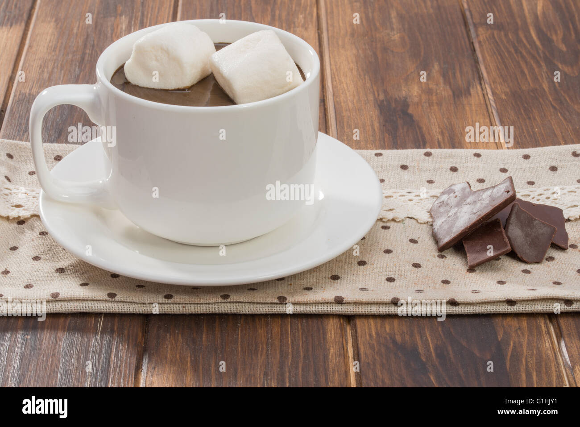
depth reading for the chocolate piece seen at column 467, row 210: 17 inches
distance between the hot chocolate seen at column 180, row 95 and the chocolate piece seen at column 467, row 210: 6 inches
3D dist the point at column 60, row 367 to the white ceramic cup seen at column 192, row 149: 4 inches
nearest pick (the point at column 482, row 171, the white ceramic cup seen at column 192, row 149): the white ceramic cup seen at column 192, row 149
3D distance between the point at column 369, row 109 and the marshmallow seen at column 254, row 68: 7 inches
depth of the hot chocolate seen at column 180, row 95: 15 inches
